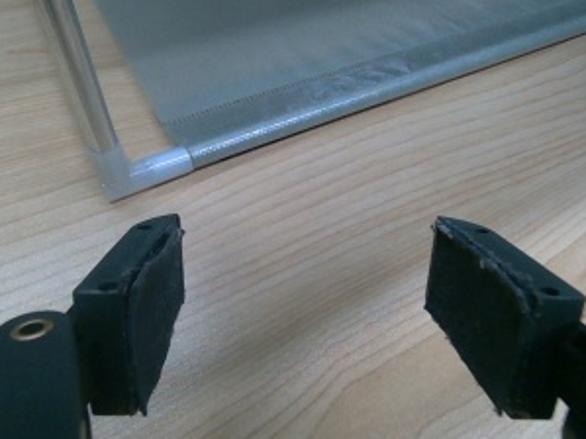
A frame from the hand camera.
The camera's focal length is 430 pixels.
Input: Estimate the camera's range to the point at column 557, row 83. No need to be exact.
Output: About 24 cm.
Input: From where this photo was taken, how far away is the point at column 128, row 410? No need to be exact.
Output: The depth is 7 cm.
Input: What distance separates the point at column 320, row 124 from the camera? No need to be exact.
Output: Approximately 20 cm.
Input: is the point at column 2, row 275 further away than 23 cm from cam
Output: nope
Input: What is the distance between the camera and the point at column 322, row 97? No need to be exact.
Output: That's 20 cm.
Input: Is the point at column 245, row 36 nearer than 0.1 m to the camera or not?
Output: nope
